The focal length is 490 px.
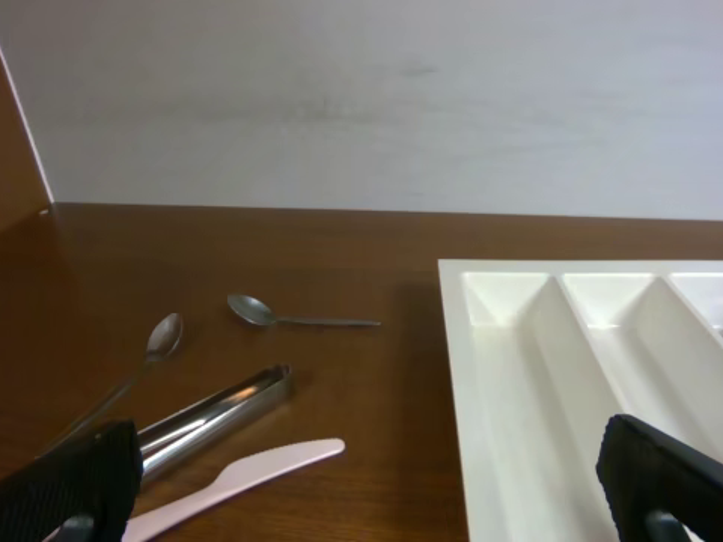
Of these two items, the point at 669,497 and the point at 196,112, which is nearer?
the point at 669,497

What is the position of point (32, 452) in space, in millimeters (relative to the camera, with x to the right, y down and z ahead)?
(-212, 117, 317)

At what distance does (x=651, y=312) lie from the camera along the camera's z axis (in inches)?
14.90

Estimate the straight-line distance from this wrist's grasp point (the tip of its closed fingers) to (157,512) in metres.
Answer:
0.234

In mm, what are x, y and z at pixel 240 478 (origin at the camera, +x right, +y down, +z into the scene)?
(-71, 121, 287)

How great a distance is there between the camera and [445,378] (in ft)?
1.176

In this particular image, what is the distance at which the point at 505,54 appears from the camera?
1.707 ft

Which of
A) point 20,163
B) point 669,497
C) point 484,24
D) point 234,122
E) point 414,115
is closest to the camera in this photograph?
point 669,497

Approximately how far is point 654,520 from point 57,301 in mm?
522

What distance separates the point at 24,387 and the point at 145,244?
0.776 ft

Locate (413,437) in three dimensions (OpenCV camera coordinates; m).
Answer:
(0.033, 0.107, 0.312)

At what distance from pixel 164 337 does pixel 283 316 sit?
10.0cm

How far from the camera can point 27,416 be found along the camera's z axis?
0.345 meters

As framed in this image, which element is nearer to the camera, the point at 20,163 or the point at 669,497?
the point at 669,497

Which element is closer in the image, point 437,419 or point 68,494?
point 68,494

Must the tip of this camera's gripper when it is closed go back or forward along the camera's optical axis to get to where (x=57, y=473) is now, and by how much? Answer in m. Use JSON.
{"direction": "back", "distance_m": 0.022}

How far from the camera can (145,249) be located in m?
0.568

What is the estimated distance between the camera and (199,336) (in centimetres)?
41.8

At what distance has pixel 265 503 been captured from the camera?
0.275 metres

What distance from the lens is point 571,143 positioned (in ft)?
1.814

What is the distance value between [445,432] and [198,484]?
6.04 inches

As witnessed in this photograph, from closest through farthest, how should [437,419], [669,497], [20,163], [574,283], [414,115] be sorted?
1. [669,497]
2. [437,419]
3. [574,283]
4. [414,115]
5. [20,163]

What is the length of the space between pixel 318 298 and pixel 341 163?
21.9 centimetres

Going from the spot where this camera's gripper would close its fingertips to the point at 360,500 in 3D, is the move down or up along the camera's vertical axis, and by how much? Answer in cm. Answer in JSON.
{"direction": "down", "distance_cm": 9.5}

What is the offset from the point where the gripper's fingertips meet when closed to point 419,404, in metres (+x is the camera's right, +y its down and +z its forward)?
(0.039, 0.058, 0.242)

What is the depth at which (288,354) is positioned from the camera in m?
0.390

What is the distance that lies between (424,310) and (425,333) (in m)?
0.033
